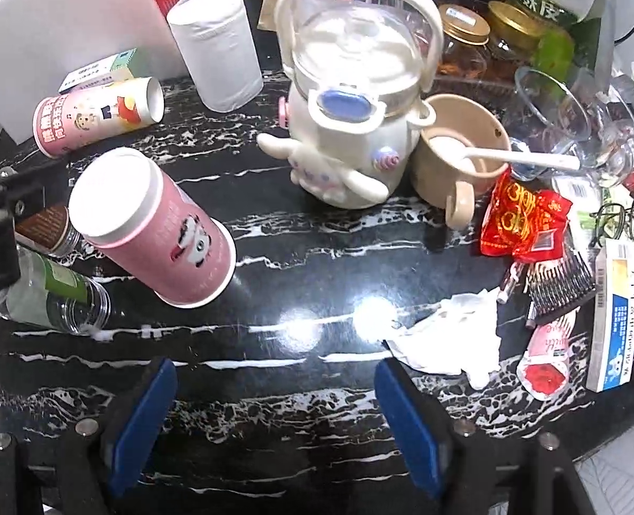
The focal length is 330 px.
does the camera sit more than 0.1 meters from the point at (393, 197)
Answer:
yep
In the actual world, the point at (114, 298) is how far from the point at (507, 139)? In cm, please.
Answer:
About 40.2 centimeters.
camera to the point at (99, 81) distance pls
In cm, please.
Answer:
About 30.6 centimeters from the camera.
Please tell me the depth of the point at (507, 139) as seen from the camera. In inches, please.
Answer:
About 9.3 inches from the camera.
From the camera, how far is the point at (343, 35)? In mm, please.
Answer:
Looks like 166 millimeters.
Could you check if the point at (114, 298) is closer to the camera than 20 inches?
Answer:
yep
